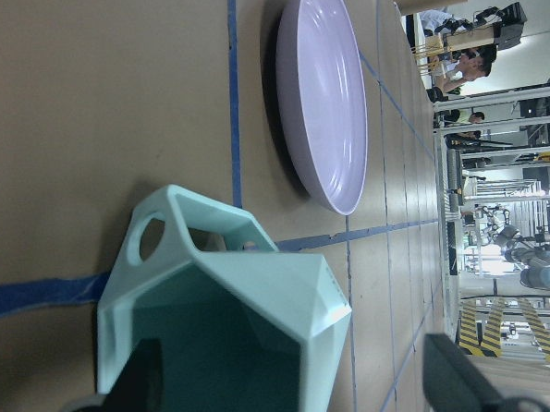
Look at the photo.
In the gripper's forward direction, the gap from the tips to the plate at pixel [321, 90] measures 25 cm.
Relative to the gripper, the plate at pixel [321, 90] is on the right.
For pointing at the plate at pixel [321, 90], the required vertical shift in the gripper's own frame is up.
